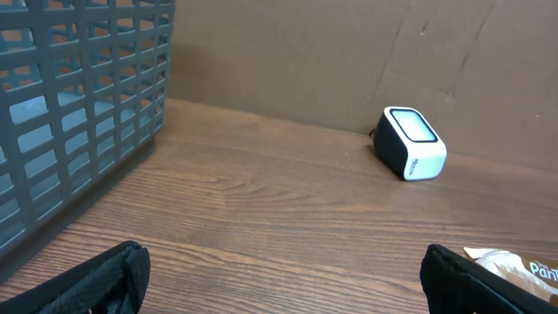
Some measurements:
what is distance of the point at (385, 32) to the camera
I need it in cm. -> That's 52.9 cm.
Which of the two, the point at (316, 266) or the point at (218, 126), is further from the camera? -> The point at (218, 126), it's more distant.
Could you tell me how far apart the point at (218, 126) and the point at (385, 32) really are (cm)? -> Roughly 36.1 cm.
